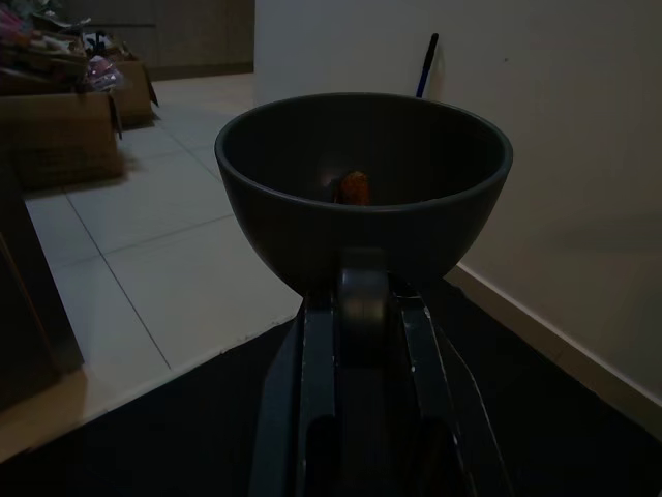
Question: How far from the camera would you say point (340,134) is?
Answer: 19.0 cm

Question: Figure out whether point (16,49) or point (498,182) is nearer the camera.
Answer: point (498,182)

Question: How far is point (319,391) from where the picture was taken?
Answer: 6.8 cm

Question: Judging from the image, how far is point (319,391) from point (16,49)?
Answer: 175.8 cm

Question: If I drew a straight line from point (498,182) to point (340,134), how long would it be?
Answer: 9.3 cm

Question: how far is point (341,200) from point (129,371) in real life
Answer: 105.3 cm

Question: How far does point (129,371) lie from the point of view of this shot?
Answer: 102.9 cm

